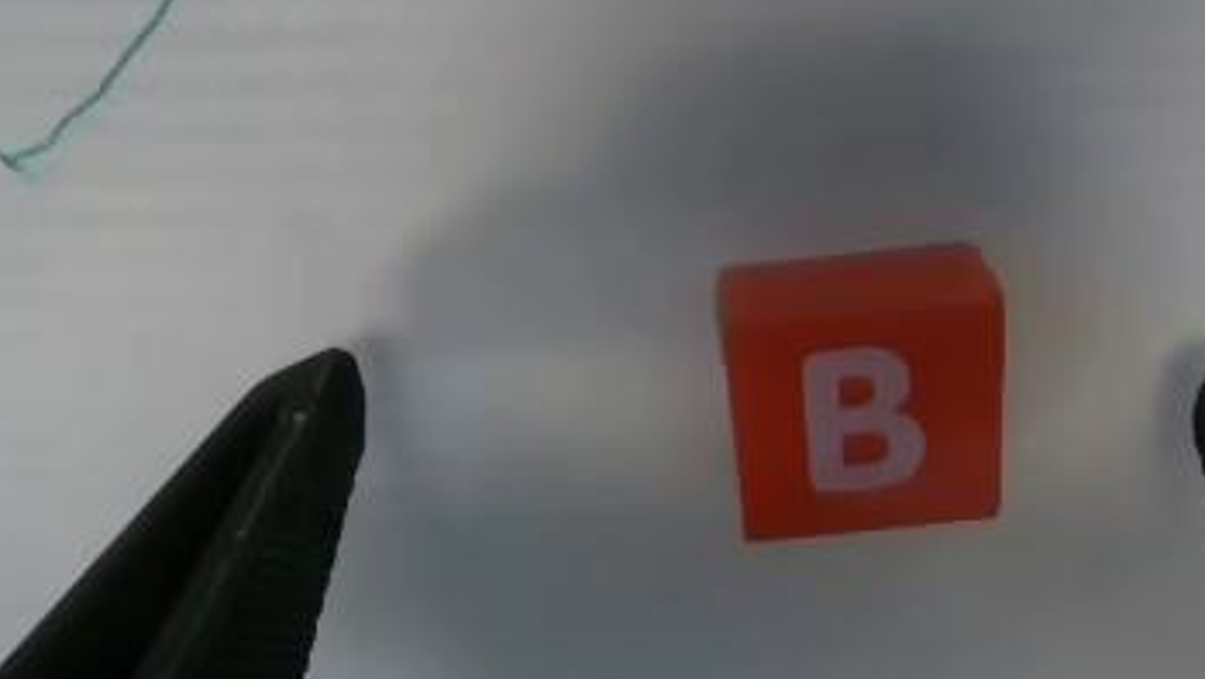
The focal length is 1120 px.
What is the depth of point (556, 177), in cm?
12.5
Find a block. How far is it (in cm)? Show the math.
Pixel: (862, 332)
Opposite edges: (731, 405), (1005, 377)
Size in the image = sqrt((1005 - 731)^2 + (405 - 377)^2) = 275 px
Actual size ≈ 2.9 cm
Depth = focal length * actual size / size in the image = 1120 * 2.9 / 275 = 11.8 cm
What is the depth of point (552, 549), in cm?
14.9
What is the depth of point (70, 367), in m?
0.135
